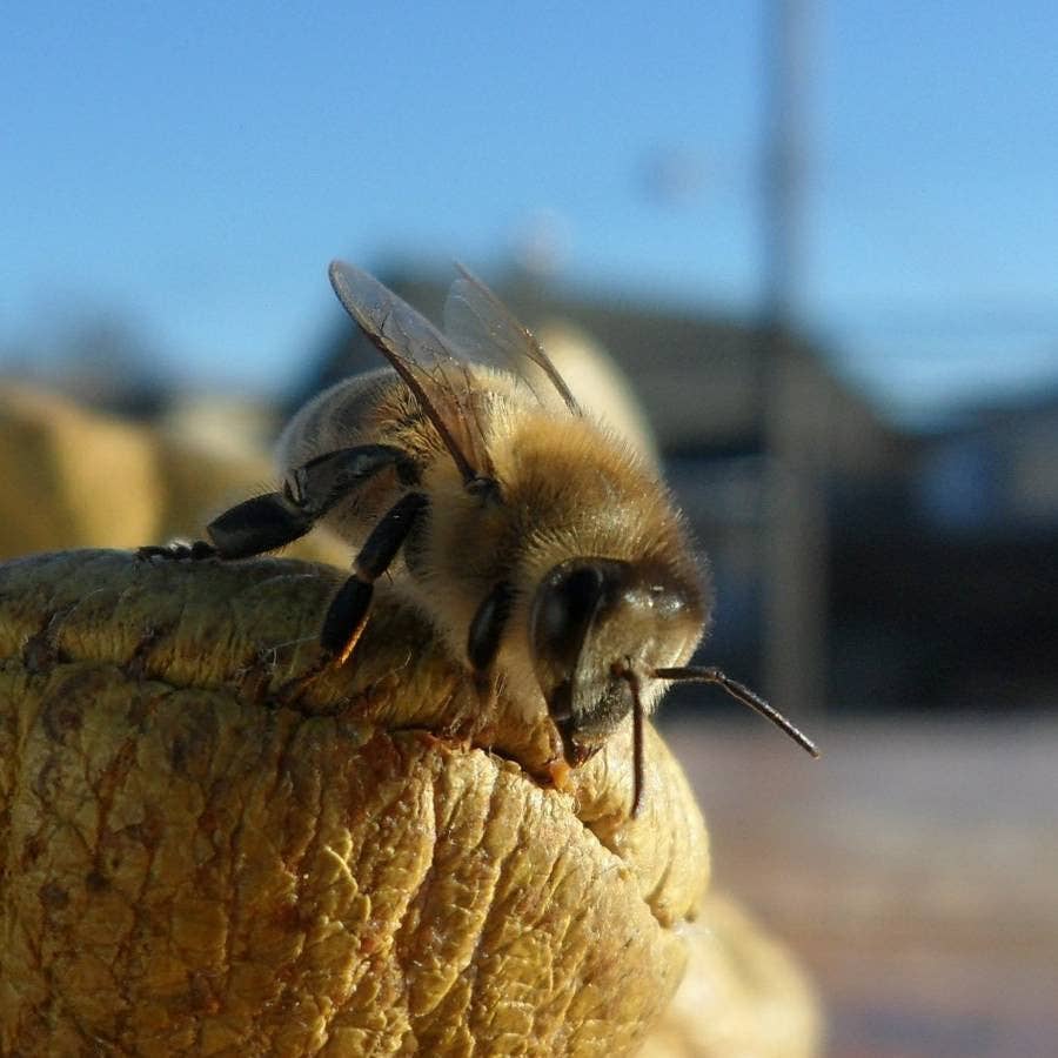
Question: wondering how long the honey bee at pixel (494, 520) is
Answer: 14 mm

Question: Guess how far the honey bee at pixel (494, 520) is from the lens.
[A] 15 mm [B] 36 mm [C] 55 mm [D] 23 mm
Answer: [C] 55 mm

